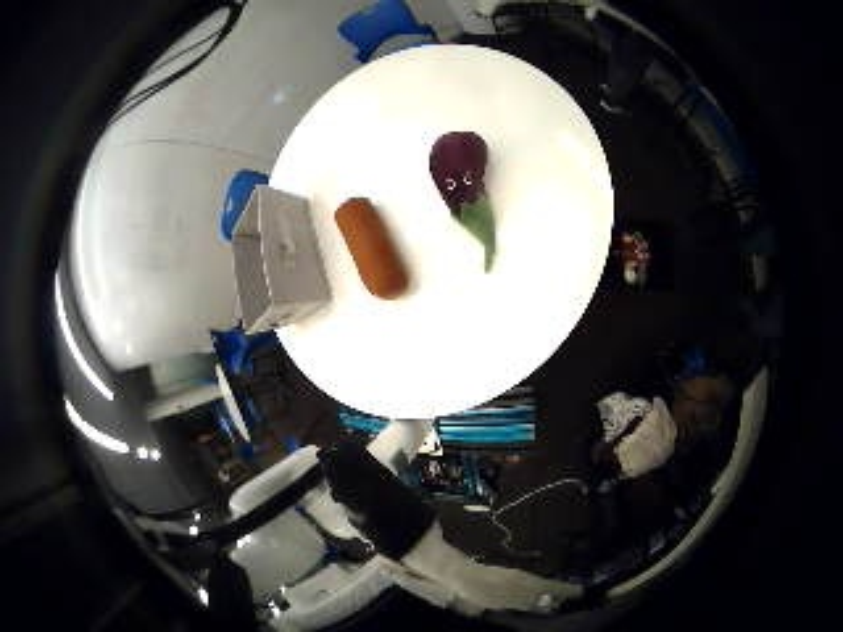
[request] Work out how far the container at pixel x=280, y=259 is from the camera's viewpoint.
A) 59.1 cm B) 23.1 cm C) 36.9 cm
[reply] C) 36.9 cm
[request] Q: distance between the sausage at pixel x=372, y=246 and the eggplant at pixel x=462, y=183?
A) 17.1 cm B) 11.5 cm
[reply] A) 17.1 cm
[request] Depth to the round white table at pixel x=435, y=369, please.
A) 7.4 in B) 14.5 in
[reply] B) 14.5 in
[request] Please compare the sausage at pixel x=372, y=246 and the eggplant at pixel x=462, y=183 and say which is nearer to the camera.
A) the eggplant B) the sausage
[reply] A) the eggplant
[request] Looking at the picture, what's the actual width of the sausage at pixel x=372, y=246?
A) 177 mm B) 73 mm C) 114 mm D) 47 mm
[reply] B) 73 mm
